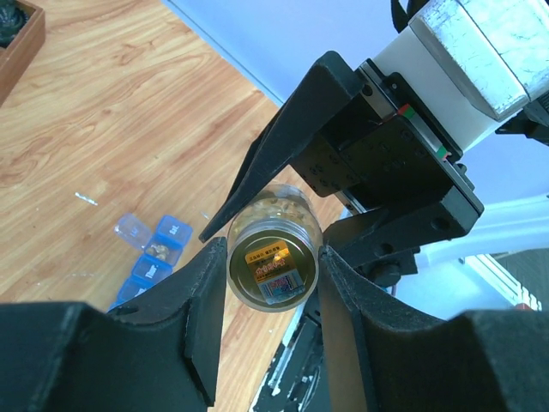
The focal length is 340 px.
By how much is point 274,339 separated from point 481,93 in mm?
393

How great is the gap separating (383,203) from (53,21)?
538 mm

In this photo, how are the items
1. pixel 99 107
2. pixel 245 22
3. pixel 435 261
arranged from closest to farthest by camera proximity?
1. pixel 435 261
2. pixel 99 107
3. pixel 245 22

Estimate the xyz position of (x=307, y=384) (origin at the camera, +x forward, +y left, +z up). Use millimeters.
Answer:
(421, -35, -221)

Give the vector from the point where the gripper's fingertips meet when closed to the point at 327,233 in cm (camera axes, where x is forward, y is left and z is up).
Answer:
(6.5, -3.1, 0.3)

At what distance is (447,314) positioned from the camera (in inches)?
25.01

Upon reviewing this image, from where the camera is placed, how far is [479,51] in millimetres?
92

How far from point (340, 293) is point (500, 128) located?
18.8 cm

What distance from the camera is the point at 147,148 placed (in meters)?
0.456

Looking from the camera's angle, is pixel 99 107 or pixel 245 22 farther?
pixel 245 22

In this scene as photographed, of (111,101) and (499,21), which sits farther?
(111,101)

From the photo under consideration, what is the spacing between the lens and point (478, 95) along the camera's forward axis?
100mm

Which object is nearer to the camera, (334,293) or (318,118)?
(334,293)

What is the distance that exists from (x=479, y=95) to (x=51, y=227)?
1.314 feet

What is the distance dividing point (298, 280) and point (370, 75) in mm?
94

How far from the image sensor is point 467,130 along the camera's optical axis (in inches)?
5.58

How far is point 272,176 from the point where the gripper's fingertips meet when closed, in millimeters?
40

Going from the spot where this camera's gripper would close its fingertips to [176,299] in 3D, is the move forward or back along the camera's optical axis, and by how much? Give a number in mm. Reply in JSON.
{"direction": "back", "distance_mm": 70}

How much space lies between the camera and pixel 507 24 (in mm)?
88

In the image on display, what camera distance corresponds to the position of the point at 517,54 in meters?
0.090

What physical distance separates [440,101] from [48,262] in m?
0.377

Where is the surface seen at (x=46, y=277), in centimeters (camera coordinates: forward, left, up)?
(33.2, 23.4, -6.9)

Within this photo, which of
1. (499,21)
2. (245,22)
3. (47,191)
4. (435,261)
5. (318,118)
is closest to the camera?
(499,21)

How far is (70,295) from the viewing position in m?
0.336

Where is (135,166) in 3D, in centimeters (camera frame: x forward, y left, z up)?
(43.6, 18.8, 5.6)

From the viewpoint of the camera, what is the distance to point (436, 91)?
0.138 metres

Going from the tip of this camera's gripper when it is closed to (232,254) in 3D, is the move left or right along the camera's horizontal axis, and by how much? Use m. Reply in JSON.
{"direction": "left", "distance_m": 0.019}
